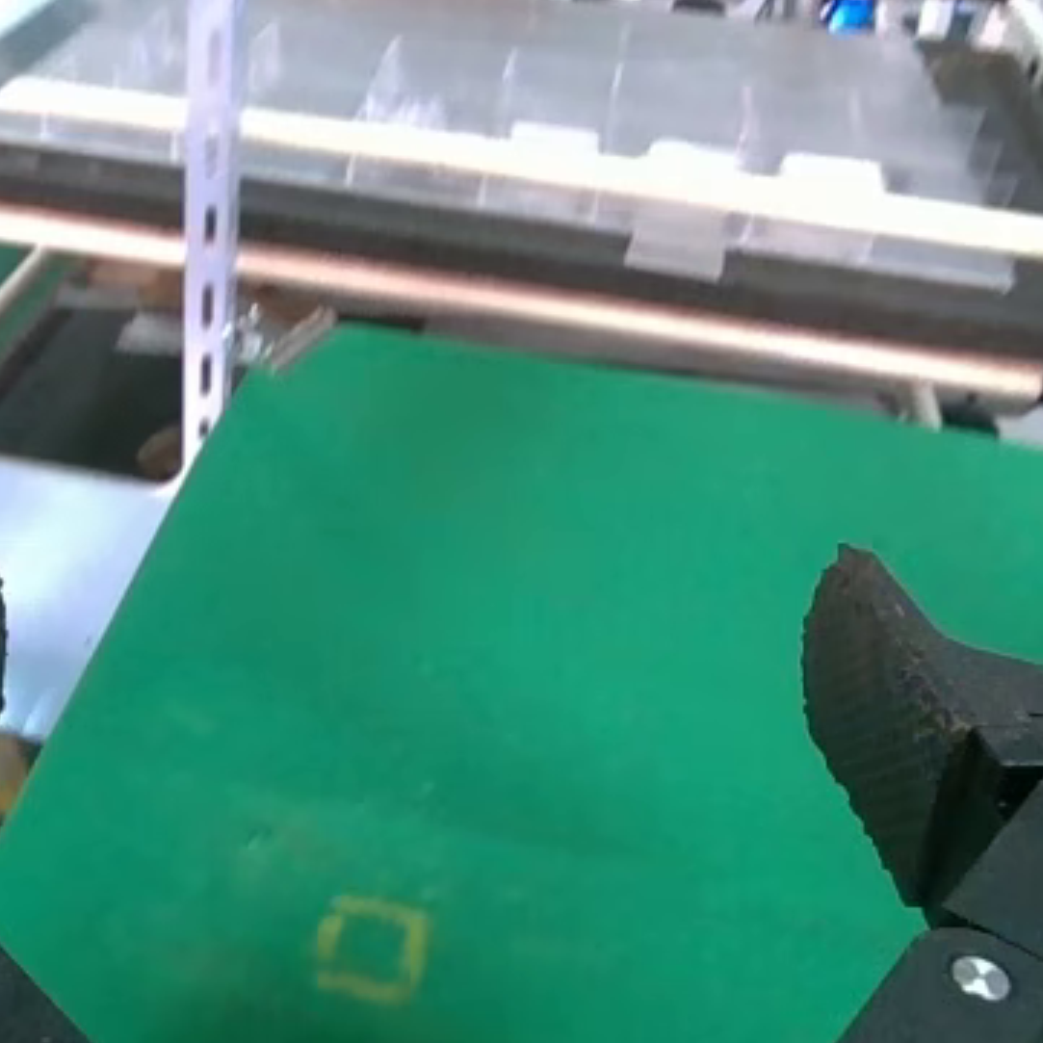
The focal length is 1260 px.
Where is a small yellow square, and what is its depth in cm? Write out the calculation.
Position in the image: (362, 946)
Opposite edges: (313, 936), (425, 964)
Size in the image = √((425 - 313)² + (964 - 936)²) = 115 px
Physical size ≈ 4.4 cm
Depth = focal length × physical size / size in the image = 1260 × 4.4 / 115 = 48.2 cm
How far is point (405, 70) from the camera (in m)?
1.108
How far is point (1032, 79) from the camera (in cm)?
119.7
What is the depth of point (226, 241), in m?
0.676
